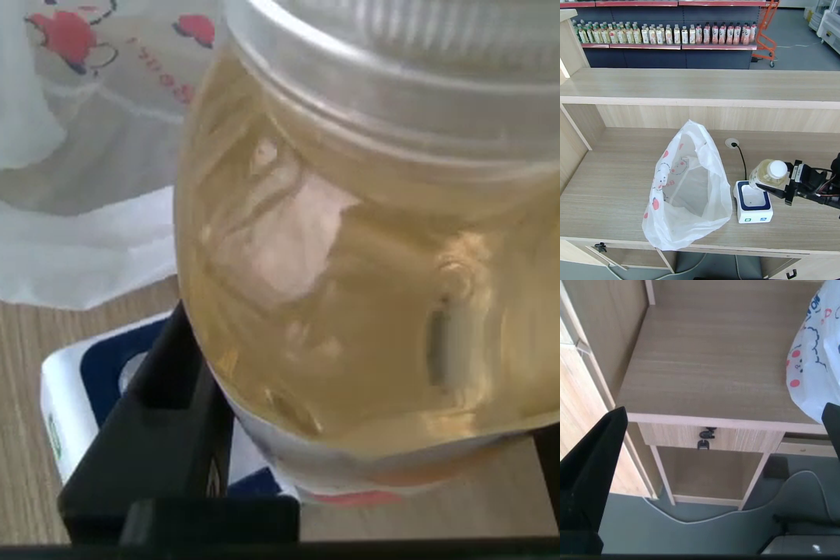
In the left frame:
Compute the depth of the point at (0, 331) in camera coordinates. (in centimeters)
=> ~25.1 centimeters
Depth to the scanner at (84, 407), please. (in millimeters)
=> ~188 millimeters
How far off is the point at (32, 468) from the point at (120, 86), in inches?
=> ~9.8 inches
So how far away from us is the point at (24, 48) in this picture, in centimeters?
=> ~31.4 centimeters
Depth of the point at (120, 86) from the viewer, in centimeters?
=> ~35.3 centimeters
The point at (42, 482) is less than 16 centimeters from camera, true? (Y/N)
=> N
